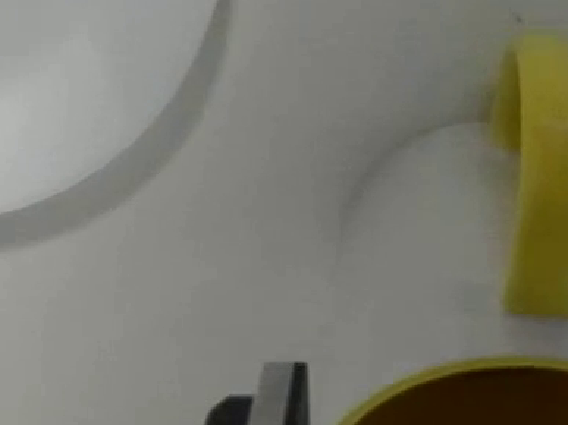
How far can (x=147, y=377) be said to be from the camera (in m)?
0.313

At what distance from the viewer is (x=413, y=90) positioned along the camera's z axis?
25.1 cm

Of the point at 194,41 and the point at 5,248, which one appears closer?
the point at 194,41

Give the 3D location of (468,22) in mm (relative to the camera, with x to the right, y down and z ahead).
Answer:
(45, -45, 240)

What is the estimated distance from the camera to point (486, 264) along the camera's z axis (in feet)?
0.644

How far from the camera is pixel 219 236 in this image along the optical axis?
28.2 cm

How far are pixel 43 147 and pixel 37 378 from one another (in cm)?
9.2

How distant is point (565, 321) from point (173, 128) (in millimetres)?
125

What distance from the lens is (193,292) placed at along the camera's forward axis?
0.294m

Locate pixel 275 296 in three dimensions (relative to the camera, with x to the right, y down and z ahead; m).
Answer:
(-0.002, 0.025, 0.291)

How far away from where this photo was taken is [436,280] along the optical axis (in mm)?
199

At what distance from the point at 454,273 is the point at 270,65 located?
0.082 metres

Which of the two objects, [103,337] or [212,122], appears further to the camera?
[103,337]

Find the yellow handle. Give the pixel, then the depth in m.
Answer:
(554, 178), 0.172 m

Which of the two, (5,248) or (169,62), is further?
(5,248)

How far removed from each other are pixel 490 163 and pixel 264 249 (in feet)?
0.251

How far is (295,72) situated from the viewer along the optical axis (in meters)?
0.253

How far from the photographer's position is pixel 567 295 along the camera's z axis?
0.178 m
